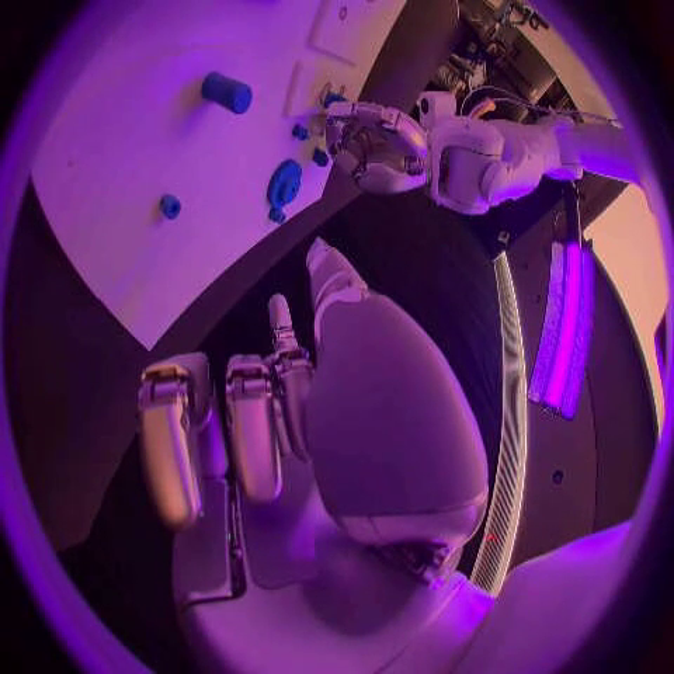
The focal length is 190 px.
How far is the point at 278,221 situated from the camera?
0.866ft

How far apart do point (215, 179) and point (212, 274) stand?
4.50 inches

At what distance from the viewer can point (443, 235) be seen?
4.760 feet

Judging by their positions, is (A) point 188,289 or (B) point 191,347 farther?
(B) point 191,347

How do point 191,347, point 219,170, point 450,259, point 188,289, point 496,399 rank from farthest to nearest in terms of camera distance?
point 450,259, point 496,399, point 191,347, point 188,289, point 219,170

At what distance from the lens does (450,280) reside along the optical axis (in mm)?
1256

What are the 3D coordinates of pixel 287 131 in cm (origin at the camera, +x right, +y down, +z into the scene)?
(-5.3, -19.5, 17.0)

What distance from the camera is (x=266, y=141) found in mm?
156

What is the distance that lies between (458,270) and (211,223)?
1719 mm

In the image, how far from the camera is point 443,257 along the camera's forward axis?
1.321 meters

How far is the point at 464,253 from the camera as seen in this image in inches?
59.01

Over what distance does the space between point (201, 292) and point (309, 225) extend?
0.309 meters

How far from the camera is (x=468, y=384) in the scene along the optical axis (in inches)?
39.69

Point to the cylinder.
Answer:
(225, 93)

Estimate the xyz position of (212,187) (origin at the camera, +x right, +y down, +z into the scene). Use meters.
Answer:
(-0.115, -0.115, 0.139)

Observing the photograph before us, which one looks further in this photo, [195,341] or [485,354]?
[485,354]

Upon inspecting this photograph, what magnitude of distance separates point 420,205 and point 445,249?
42.1 centimetres

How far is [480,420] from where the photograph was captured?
955 millimetres
